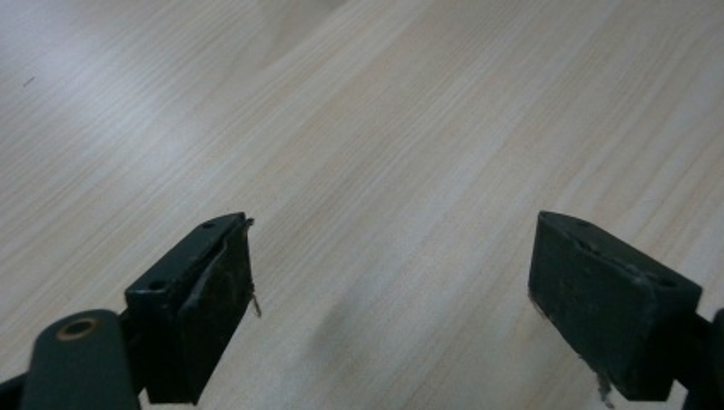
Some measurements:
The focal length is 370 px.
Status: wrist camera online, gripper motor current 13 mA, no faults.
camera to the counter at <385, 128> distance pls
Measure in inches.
around 6.5 in
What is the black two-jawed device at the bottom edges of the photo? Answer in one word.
Gripper
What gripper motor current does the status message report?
The reported gripper motor current is 13 mA.
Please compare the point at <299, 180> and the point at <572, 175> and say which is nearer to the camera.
the point at <572, 175>
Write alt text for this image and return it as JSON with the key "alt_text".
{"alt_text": "Open black gripper jaws above a bare surface with a pale wood-grain pattern"}
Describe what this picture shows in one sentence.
Two black gripper fingers are held open over an empty, light wood-grain surface.
